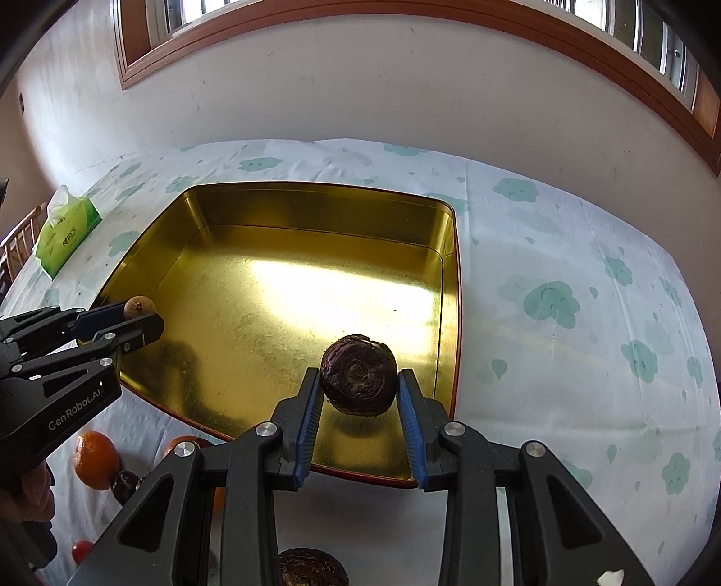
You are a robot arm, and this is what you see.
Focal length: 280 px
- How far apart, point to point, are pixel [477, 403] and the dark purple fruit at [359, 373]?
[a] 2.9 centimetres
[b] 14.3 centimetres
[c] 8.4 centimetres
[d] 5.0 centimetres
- [c]
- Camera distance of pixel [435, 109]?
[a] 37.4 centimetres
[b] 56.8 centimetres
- [a]
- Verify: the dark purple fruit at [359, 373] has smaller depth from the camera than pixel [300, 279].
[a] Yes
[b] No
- [a]
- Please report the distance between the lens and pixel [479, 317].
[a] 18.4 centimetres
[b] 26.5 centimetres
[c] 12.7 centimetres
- [a]
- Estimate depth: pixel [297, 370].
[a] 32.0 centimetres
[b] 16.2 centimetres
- [b]
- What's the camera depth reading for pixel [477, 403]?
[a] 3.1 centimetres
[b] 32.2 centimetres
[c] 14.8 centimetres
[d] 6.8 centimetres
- [c]
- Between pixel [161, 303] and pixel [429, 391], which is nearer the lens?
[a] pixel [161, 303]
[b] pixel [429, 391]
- [b]
